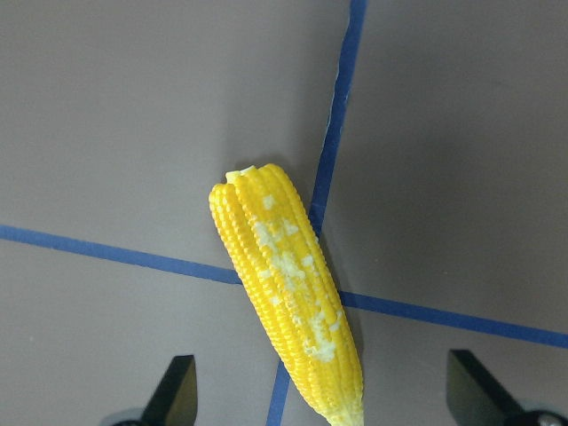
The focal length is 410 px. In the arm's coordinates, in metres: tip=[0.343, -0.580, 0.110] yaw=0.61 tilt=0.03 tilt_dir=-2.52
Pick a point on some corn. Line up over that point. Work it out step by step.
Corn: pixel (284, 302)
Going straight down, the gripper lands at: (313, 303)
Gap right in the image ≈ -0.015 m
Gap up in the image ≈ 0.001 m
Image right, in the arm's axes = (cos(yaw), sin(yaw)) = (cos(0.61), sin(0.61)) = (0.820, 0.573)
Image up, in the arm's axes = (-sin(yaw), cos(yaw)) = (-0.573, 0.820)
Move = gap right * image right + gap up * image up = -0.015 * (0.820, 0.573) + 0.001 * (-0.573, 0.820) = (-0.013, -0.008) m
Goal = tip + move = (0.343, -0.580) + (-0.013, -0.008) = (0.330, -0.588) m
Length of the move = sqrt((-0.013)^2 + (-0.008)^2) = 0.015 m
Lined up already (within 0.02 m)? 0.015 < 0.02, so yes
